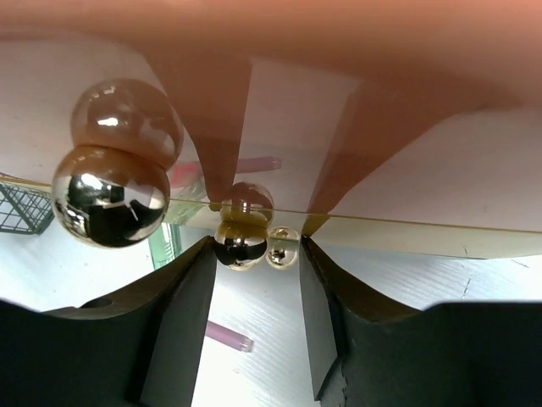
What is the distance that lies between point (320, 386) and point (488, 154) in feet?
0.23

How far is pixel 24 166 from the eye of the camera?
0.10 meters

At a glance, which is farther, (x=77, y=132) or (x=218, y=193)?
(x=218, y=193)

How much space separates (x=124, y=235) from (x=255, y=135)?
3.3cm

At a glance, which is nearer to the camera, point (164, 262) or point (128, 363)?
point (128, 363)

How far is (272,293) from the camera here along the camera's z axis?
26.6 cm

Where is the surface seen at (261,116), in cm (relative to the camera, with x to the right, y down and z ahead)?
(-0.2, -1.5, 5.5)

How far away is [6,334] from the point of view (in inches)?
1.40

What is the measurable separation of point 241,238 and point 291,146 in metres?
0.07

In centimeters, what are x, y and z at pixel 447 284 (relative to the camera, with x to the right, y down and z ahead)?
(12.4, 5.4, 23.2)

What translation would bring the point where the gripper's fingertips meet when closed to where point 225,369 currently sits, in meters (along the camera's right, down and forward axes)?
(-0.030, 0.113, 0.116)

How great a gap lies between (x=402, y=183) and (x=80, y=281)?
0.34m

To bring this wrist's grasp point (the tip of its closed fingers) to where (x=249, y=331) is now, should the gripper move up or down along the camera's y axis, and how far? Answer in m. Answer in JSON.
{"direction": "down", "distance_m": 0.083}

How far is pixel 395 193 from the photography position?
0.08m

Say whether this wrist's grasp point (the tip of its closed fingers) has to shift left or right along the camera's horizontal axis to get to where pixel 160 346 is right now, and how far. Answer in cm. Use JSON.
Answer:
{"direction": "left", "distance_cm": 1.9}

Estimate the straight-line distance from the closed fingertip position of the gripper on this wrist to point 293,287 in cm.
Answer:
12.4

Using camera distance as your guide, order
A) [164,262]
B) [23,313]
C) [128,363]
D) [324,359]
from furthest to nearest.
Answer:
[164,262] > [324,359] > [128,363] > [23,313]

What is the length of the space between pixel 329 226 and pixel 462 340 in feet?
0.33

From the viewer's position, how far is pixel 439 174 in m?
0.07

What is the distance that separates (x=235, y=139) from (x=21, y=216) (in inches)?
15.76

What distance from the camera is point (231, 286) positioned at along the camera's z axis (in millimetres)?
277

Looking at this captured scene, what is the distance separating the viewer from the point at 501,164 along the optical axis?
2.37 inches

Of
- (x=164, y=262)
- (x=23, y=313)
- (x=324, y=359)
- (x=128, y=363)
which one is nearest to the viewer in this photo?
(x=23, y=313)

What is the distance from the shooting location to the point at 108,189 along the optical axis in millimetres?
62

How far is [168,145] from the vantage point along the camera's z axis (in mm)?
67

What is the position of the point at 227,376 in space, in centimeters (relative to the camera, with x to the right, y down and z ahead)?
(-3.5, 13.5, 26.4)

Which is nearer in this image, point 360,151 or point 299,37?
point 299,37
